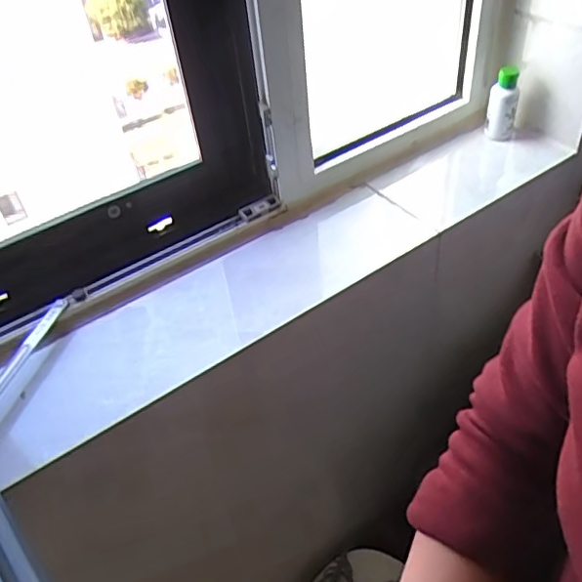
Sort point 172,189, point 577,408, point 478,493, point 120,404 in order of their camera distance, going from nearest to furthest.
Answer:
point 577,408, point 478,493, point 120,404, point 172,189

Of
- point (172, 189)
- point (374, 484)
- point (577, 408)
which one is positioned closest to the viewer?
point (577, 408)

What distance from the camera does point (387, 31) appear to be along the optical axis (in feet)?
2.297

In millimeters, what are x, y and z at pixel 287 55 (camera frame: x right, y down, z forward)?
(-3, -241, 599)

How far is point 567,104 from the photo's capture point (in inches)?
28.54

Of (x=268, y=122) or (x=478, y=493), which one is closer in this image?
(x=478, y=493)

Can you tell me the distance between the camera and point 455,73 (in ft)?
2.579

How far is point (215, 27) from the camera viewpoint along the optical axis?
567 mm

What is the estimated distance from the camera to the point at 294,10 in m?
0.575

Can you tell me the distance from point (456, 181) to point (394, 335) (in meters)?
0.254

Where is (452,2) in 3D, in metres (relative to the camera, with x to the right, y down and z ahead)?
(0.202, -0.360, 0.730)

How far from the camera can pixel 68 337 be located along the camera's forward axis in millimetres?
593

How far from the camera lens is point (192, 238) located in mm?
663

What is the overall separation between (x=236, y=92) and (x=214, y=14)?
127mm

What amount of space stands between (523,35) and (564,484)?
65.5 centimetres

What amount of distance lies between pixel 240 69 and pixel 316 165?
15.3cm

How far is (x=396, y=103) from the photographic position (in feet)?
2.508

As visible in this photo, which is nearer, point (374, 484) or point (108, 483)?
point (108, 483)

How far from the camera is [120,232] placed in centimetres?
67.1

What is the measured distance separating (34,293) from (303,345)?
1.010ft

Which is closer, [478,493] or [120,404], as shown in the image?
[478,493]

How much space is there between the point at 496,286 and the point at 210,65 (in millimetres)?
475

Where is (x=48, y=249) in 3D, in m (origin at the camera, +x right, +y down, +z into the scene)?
(-0.262, -0.045, 0.632)
